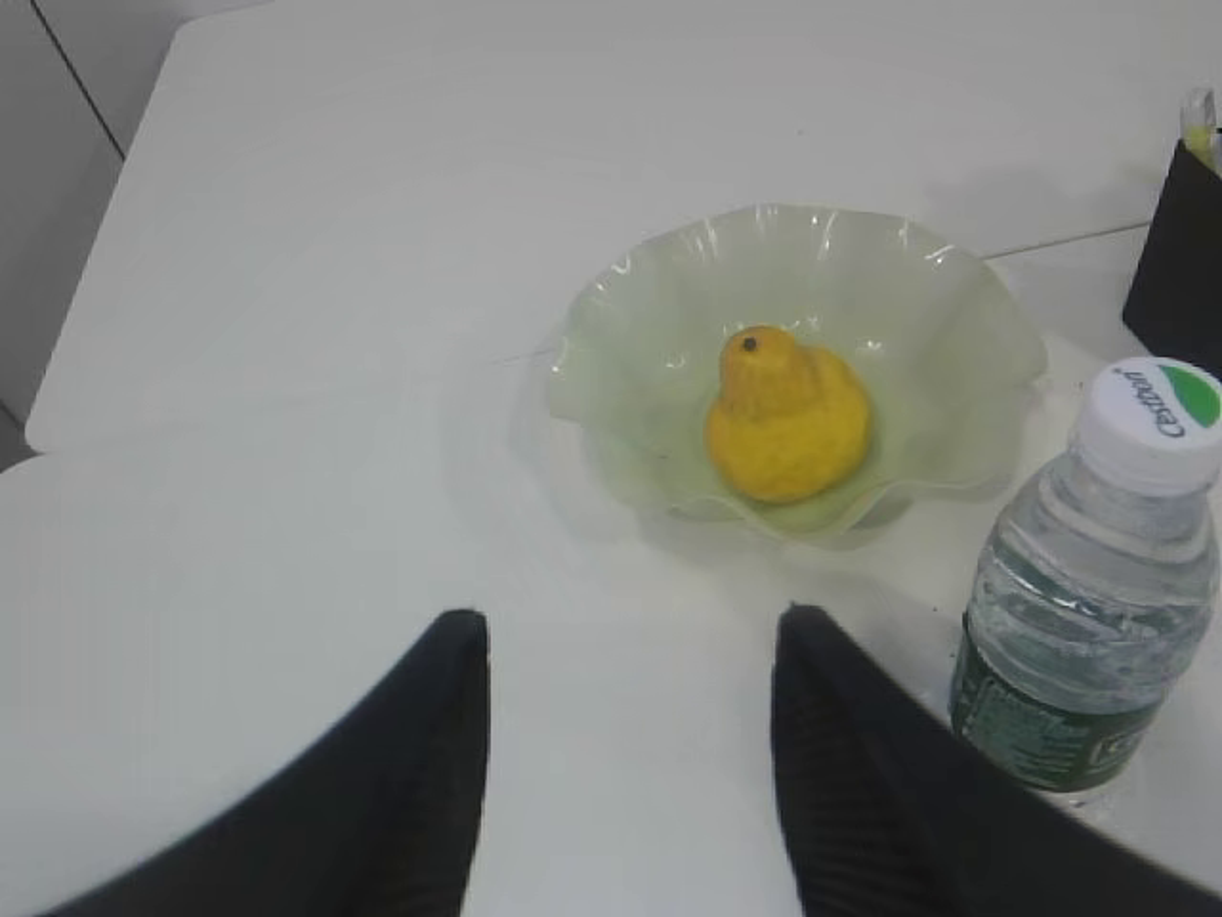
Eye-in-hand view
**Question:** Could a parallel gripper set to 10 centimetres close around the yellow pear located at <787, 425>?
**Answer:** Yep.

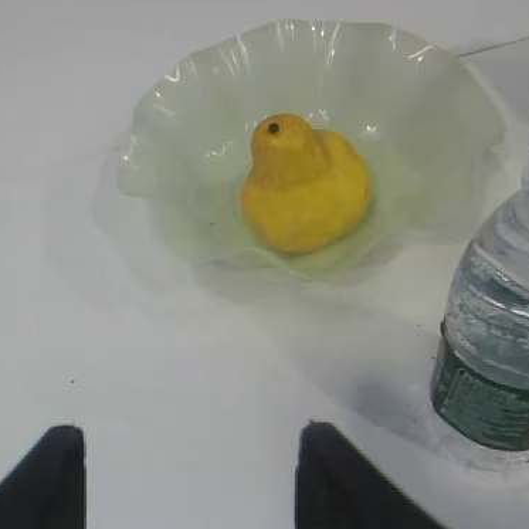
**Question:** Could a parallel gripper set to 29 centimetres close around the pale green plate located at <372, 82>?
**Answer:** Yep.

